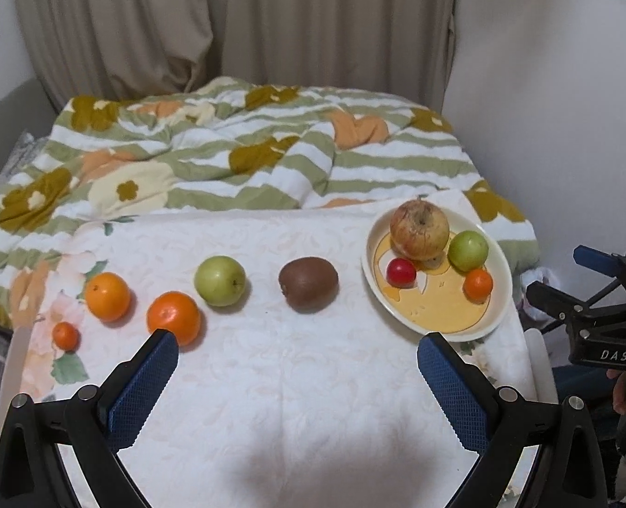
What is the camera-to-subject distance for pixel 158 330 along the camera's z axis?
96 millimetres

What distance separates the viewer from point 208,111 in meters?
0.927

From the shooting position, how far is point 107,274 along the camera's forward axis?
0.268 metres

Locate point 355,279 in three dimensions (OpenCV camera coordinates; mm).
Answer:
(50, 29, 332)

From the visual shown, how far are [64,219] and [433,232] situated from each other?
0.922m

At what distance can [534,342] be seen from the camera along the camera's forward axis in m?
0.253

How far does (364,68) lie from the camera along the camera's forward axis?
118.6cm

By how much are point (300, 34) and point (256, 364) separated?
1356 mm

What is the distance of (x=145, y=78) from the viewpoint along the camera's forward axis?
98.2 centimetres

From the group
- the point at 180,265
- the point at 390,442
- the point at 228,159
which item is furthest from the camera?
the point at 228,159

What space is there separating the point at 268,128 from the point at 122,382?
3.000 feet

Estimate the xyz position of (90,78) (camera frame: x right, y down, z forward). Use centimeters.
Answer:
(-112.7, -90.1, 90.8)

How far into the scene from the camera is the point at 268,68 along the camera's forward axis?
1.176 m

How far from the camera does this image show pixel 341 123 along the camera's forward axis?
841mm

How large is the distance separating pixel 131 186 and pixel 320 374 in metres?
0.714

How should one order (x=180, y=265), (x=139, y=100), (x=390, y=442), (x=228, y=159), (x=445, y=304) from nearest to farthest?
(x=390, y=442)
(x=445, y=304)
(x=180, y=265)
(x=228, y=159)
(x=139, y=100)

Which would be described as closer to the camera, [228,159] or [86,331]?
[86,331]

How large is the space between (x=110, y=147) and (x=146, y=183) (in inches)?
12.17

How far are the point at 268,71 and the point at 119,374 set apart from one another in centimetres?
147.2

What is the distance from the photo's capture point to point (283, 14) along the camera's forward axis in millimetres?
941

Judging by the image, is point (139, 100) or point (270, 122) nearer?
point (270, 122)

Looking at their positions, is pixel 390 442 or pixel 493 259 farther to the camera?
pixel 493 259

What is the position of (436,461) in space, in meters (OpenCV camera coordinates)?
(0.123, 0.201, 0.203)
